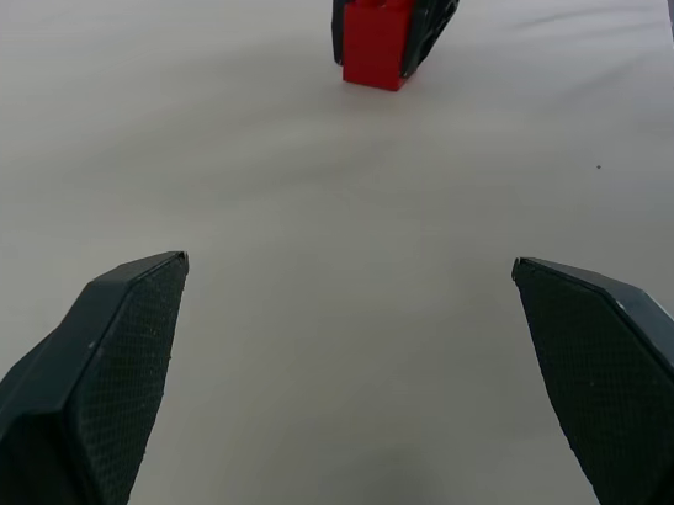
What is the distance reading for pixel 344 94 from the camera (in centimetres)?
25.5

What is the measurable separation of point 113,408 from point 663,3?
1.439 ft

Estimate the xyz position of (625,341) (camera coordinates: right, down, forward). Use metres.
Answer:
(0.041, 0.013, 0.070)

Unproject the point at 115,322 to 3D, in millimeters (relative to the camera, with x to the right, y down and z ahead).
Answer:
(-31, 10, 67)

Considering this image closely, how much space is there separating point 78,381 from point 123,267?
30 millimetres

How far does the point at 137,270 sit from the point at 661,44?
345 mm

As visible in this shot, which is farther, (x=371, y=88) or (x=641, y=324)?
(x=371, y=88)

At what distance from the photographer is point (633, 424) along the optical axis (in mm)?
68

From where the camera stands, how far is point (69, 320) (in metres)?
0.067

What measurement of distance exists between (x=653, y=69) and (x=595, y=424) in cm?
27.7

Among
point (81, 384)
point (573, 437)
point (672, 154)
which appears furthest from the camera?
point (672, 154)

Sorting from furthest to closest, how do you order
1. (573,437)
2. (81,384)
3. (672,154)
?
(672,154) → (573,437) → (81,384)

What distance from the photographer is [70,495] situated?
0.061 meters

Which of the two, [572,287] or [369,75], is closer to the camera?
[572,287]

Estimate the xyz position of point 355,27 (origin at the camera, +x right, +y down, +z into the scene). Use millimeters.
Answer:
(9, -115, 245)

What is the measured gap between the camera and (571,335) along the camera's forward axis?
83 millimetres

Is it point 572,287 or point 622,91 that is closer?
point 572,287

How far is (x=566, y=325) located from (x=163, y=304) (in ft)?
0.230

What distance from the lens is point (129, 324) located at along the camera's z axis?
7.1 centimetres

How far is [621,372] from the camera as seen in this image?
0.232ft

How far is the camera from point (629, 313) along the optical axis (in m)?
0.072

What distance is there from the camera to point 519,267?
0.339 ft

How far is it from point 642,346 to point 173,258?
80mm
